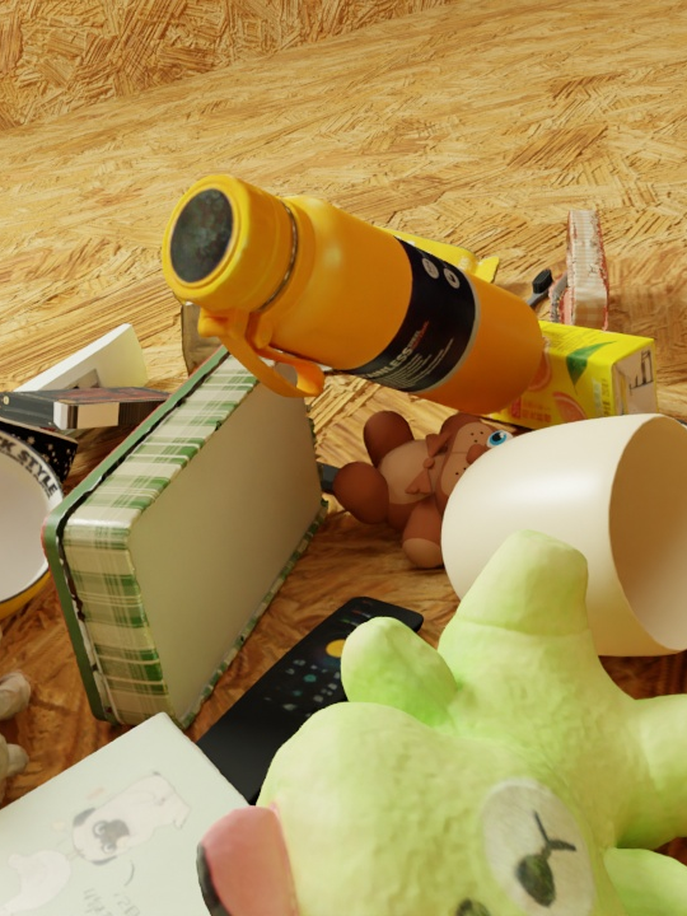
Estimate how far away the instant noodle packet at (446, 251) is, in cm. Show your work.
Edge pixels: (181, 354), (498, 257)
Actual size across the line of sight ≈ 25.8 cm
Size in pixels = √((498 - 181)² + (354 - 257)²) = 332 px
Focal length ≈ 1170 px
Distance from the camera = focal length · actual size / size in pixels = 1170 · 25.8 / 332 = 90.9 cm
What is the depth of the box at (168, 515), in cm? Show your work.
Edge pixels: (301, 398), (92, 712)
Actual size across the line of sight ≈ 18.7 cm
Size in pixels = √((301 - 92)² + (712 - 398)²) = 377 px
Distance from the camera = focal length · actual size / size in pixels = 1170 · 18.7 / 377 = 58.0 cm
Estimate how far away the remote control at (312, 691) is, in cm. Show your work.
Edge pixels: (387, 602), (223, 775)
Actual size across the line of sight ≈ 10.3 cm
Size in pixels = √((387 - 223)² + (775 - 602)²) = 238 px
Distance from the camera = focal length · actual size / size in pixels = 1170 · 10.3 / 238 = 50.6 cm
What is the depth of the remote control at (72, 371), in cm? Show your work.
Edge pixels: (5, 391), (147, 385)
Actual size across the line of sight ≈ 10.5 cm
Size in pixels = √((147 - 5)² + (391 - 385)²) = 142 px
Distance from the camera = focal length · actual size / size in pixels = 1170 · 10.5 / 142 = 86.5 cm
